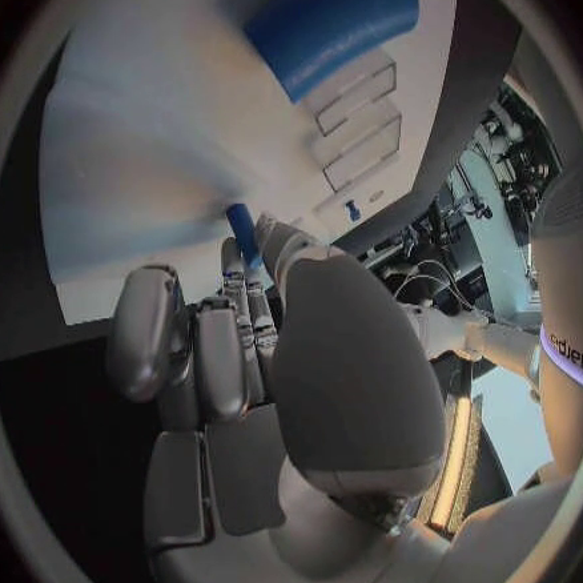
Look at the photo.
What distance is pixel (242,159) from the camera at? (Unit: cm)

10.3cm

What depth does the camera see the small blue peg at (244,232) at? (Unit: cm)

12.4cm

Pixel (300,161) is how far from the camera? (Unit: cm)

12.8cm

